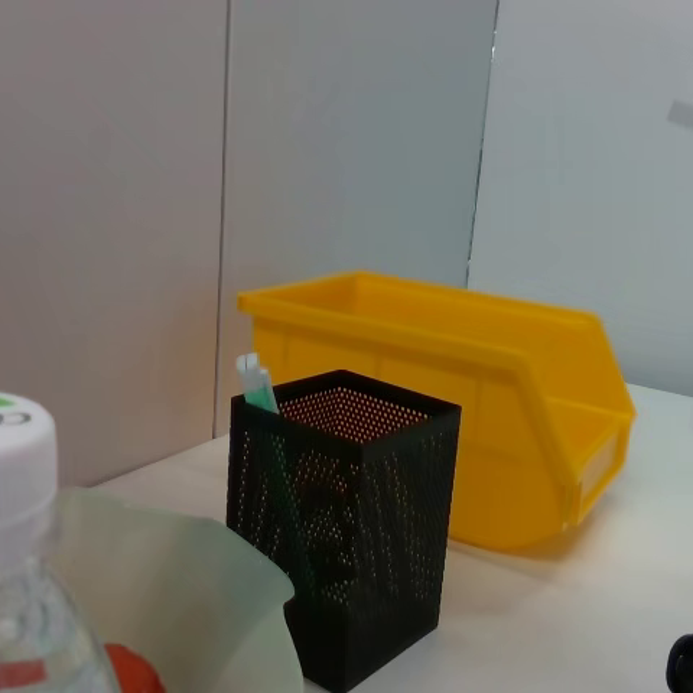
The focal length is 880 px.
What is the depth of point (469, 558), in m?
0.49
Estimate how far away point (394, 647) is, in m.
0.39
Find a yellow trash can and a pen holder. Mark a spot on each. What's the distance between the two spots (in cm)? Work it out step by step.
Yellow trash can: at (529, 371), depth ≈ 45.2 cm
Pen holder: at (340, 477), depth ≈ 34.2 cm
Gap across the image ≈ 9.4 cm
Depth gap = 45.2 - 34.2 = 11.0 cm
Straight-line distance = √(gap across the image² + depth gap²) = √(9.4² + 11.0²) = 14.5 cm
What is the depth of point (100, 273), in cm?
50.6
